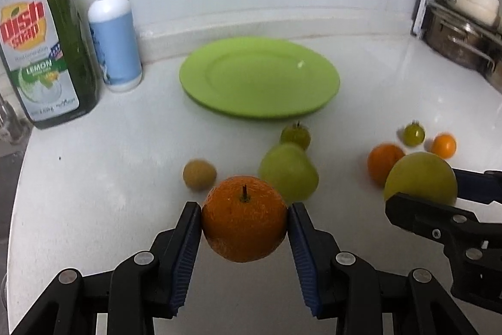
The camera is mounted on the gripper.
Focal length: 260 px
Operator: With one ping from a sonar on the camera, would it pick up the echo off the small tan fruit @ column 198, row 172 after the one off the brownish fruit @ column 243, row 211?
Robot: yes
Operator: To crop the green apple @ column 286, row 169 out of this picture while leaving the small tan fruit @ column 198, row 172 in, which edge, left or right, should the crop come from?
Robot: right
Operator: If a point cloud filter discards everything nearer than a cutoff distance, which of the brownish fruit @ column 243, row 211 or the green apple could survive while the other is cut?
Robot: the green apple
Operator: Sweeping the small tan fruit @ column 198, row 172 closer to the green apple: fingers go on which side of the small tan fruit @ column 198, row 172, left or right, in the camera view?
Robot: left
